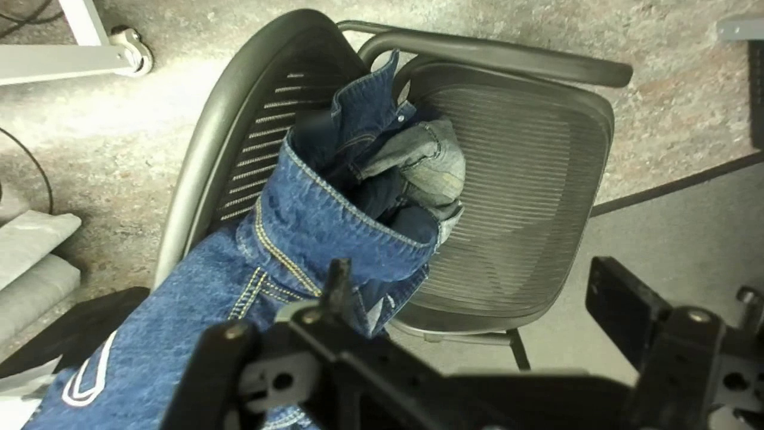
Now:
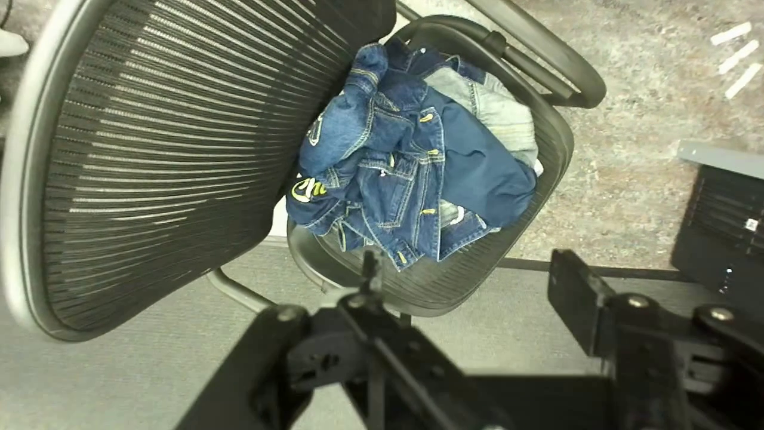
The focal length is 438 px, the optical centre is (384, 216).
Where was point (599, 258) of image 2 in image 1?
[674, 173]
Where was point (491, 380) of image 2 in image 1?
on the gripper
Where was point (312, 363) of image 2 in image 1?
on the gripper
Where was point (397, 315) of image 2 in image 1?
[502, 332]
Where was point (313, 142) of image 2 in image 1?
hidden
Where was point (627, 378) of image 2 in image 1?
on the gripper
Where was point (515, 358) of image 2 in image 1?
hidden
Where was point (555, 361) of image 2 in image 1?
[666, 286]
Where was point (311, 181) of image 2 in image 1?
hidden
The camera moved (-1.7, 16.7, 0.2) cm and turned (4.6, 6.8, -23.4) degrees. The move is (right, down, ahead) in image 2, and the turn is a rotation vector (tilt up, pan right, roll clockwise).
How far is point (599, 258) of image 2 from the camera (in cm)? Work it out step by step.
In image 1: (674, 173)
Lens distortion: small
With the camera's turn undone = (674, 173) rotated by (-4.6, -6.8, 23.4) degrees = (594, 310)
Shift in y = 310 - 258 = 52 px
Pixels from centre = 310 - 216 = 94 px
Depth = (focal length · move down - pixels from centre · move ahead) / shift = (438 · 16.7 - 94 · 0.2) / 52 = (7314.6 - 18.8) / 52 = 7295.8 / 52 = 140.3 cm
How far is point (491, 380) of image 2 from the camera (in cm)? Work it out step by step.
In image 1: it moves with the camera, so can't triangulate
Depth ≈ 9.3 cm
